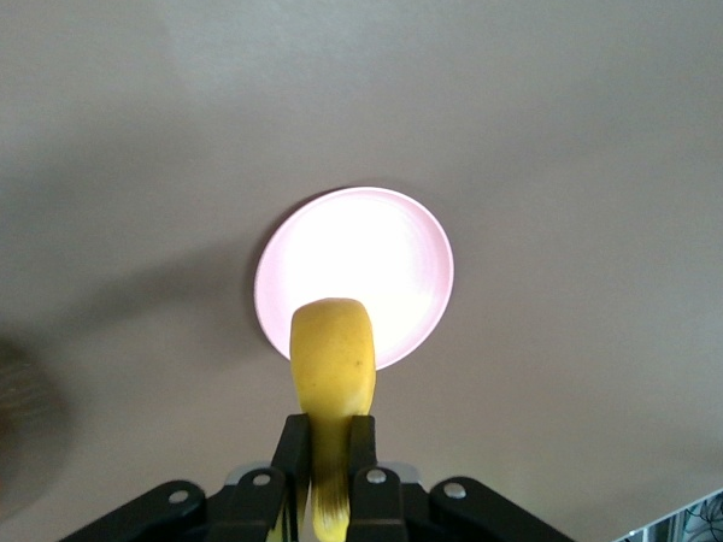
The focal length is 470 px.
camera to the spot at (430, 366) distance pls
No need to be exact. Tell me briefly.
In this image, the depth of the spot at (430, 366) is roughly 54 centimetres.
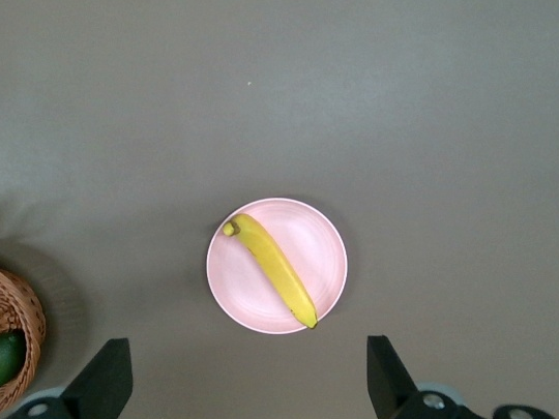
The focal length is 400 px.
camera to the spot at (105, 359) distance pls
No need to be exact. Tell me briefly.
In this image, the depth of the spot at (105, 359) is roughly 13 centimetres.
